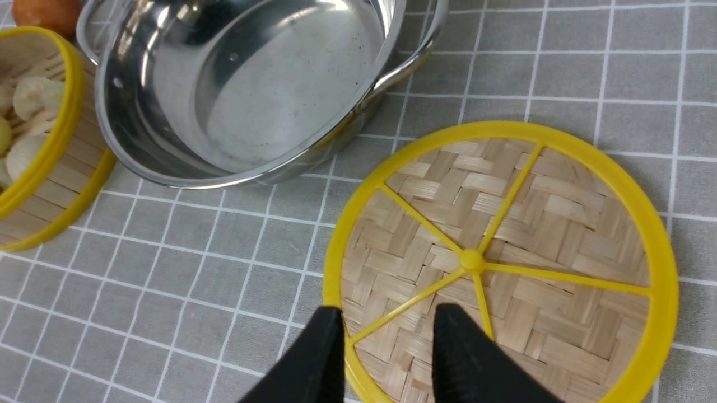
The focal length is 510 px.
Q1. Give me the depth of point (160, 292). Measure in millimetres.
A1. About 435 mm

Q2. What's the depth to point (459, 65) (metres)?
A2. About 0.406 m

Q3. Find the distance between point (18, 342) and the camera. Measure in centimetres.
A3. About 46.6 cm

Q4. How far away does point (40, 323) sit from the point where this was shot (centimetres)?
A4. About 46.6 cm

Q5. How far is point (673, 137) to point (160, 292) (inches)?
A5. About 16.0 in

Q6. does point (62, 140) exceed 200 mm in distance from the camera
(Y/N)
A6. Y

